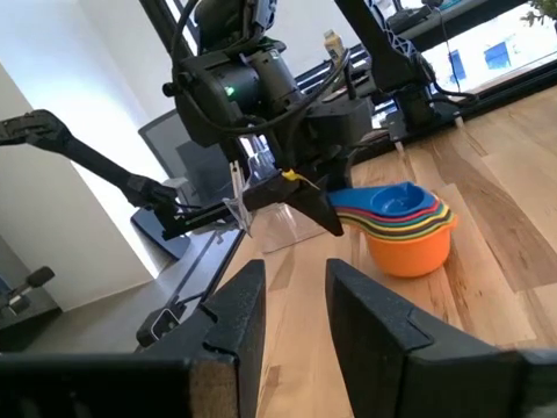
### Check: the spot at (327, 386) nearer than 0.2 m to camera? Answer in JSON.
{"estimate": false}

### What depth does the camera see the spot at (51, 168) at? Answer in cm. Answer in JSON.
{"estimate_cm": 289.8}

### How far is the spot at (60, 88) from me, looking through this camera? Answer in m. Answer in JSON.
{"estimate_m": 2.941}

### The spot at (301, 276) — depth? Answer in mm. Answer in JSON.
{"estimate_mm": 485}

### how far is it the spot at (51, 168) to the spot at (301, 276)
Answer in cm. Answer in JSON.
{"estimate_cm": 305.0}

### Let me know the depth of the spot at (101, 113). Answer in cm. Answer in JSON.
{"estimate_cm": 317.4}

